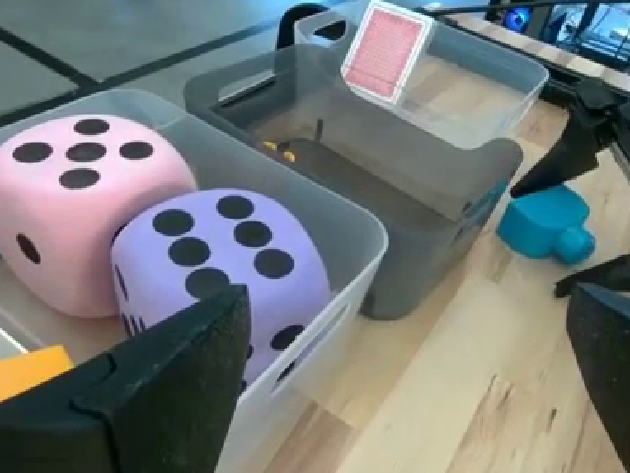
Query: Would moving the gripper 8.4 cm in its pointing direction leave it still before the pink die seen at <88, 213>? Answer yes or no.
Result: yes
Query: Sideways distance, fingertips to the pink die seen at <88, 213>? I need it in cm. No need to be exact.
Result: 14 left
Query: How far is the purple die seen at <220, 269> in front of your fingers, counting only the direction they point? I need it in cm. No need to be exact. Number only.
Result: 10
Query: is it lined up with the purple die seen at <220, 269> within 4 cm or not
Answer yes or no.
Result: no
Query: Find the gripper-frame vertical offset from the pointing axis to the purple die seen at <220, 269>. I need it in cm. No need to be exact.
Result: 4 down
